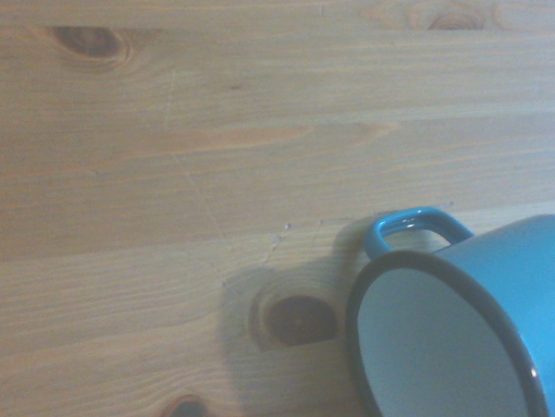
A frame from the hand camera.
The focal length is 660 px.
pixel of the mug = (482, 344)
